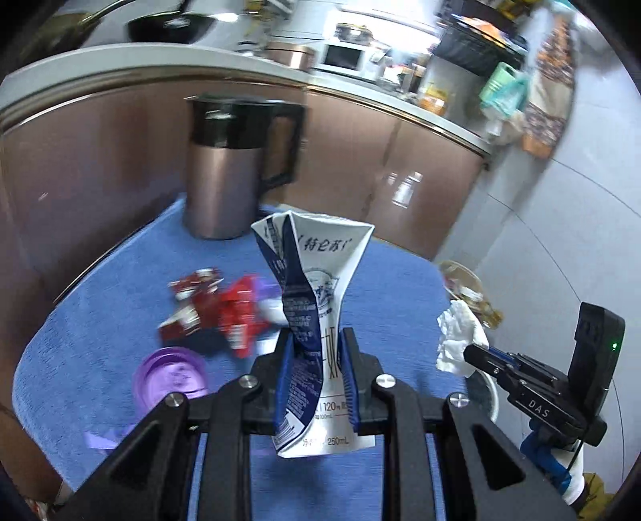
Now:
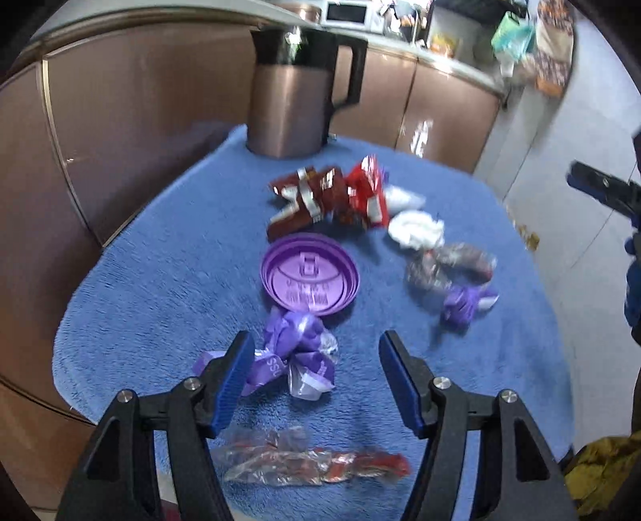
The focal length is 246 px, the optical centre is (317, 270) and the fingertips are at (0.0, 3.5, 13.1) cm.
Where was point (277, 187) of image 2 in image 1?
[175, 289]
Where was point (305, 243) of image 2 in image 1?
[181, 353]
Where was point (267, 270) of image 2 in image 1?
[146, 373]
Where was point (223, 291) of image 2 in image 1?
[118, 380]
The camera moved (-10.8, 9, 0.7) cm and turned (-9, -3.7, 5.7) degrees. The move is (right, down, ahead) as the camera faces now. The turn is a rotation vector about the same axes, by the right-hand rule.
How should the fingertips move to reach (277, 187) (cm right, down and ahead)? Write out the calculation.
Match in image 1: (175, 289)
Lens distortion: too large to triangulate
Depth ≈ 28.1 cm
Right of the camera ≈ -4.7 cm
Down from the camera ≈ -9.9 cm
Offset = (right, down, depth) - fingertips = (-4.7, -9.9, 28.1) - (0.0, 3.5, 13.1) = (-4.7, -13.4, 15.0) cm
Between the fingers? no
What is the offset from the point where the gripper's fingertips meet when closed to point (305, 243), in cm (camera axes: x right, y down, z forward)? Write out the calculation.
Match in image 1: (181, 353)
Lens distortion: too large to triangulate
Depth ≈ 23.6 cm
Right of the camera = (x - centre x) · depth / focal length = (305 - 317) · 23.6 / 246 = -1.2 cm
Down from the camera = (y - centre y) · depth / focal length = (243 - 270) · 23.6 / 246 = -2.6 cm
Offset = (right, down, depth) - fingertips = (-1.2, -2.6, 23.6) - (0.0, 3.5, 13.1) = (-1.2, -6.1, 10.5) cm
Between the fingers? no
